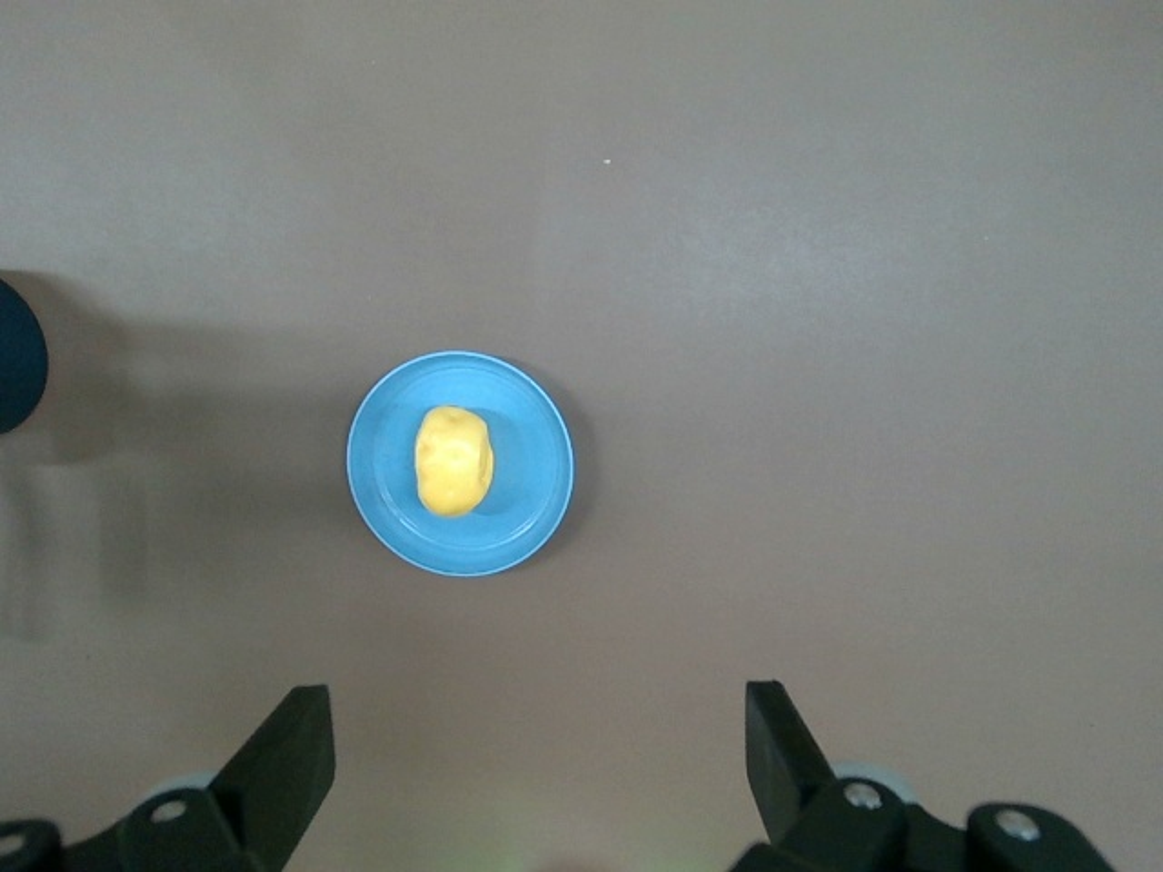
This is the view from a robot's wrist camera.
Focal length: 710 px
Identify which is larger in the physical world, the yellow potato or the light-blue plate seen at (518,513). light-blue plate
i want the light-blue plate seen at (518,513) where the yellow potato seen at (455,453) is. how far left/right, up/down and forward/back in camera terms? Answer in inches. left 1.8, up 2.1, back 2.3
